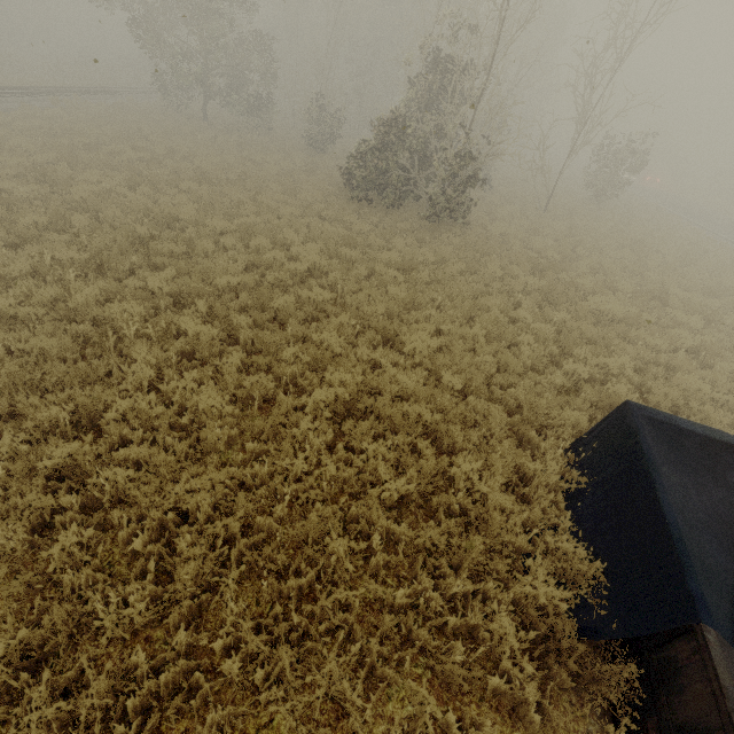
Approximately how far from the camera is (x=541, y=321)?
10461 mm

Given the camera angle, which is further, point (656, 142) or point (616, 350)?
point (656, 142)

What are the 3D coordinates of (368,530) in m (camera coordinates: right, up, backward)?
(0.02, -2.06, -4.62)

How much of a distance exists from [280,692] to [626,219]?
98.0 feet

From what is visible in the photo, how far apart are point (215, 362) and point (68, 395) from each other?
81.4 inches

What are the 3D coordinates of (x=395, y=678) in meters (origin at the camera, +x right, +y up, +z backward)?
(0.27, -2.95, -3.48)

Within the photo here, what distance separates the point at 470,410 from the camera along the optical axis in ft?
22.4

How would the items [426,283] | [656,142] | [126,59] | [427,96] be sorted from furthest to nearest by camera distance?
[656,142]
[126,59]
[427,96]
[426,283]

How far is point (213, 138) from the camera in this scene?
21875 millimetres

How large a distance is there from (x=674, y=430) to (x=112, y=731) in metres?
7.10

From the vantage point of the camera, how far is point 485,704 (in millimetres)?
3564

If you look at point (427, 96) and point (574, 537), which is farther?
point (427, 96)

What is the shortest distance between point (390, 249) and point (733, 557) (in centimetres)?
1131

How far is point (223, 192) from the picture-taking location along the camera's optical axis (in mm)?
14344

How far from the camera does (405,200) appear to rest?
16.8 meters

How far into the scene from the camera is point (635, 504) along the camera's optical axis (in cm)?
437

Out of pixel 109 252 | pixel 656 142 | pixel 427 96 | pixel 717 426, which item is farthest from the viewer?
pixel 656 142

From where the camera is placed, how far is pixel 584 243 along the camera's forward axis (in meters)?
16.3

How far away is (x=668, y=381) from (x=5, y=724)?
11608 millimetres

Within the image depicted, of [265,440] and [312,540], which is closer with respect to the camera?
[312,540]

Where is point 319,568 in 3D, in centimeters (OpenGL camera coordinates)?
(-54, -228, -415)

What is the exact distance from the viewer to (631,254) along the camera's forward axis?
16.2 meters

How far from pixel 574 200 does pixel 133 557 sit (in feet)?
103
